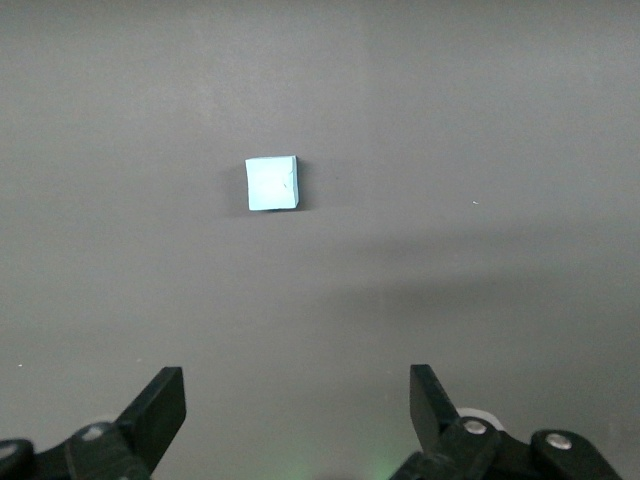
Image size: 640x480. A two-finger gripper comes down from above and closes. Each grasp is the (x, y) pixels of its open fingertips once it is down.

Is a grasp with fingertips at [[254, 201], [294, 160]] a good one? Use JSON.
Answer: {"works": false, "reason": "too_narrow"}

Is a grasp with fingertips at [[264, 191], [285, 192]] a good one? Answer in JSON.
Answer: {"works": false, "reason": "too_narrow"}

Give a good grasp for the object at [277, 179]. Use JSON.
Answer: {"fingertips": [[244, 183], [304, 180]]}

